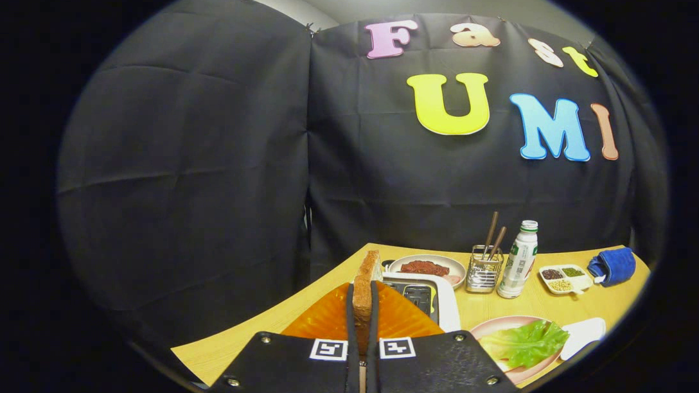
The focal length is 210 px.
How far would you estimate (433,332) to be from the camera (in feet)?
0.225

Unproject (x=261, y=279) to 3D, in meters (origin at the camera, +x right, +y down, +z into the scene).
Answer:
(-0.331, 0.350, 0.662)

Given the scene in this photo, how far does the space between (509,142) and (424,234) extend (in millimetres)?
501

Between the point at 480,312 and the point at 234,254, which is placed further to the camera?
the point at 234,254

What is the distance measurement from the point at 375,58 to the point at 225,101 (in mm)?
641

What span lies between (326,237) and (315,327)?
81.2 cm

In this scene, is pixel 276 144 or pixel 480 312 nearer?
pixel 480 312

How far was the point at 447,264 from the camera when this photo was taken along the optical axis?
21.23 inches

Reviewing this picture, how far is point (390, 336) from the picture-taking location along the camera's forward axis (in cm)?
7.1

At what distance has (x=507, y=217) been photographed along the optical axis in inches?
22.34

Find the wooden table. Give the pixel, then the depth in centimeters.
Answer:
(480, 307), 30.7 centimeters

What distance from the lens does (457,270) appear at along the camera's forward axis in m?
0.497

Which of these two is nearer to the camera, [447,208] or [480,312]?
[480,312]

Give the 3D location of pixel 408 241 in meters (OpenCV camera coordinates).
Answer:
(0.216, 0.194, 0.731)

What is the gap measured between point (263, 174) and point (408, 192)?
0.519 metres

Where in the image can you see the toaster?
[426, 295]

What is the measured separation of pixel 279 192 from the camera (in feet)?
2.451

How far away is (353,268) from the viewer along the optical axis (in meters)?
0.584

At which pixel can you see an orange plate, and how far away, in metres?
[327, 321], 0.087 metres

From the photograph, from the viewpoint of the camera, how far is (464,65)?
551 mm
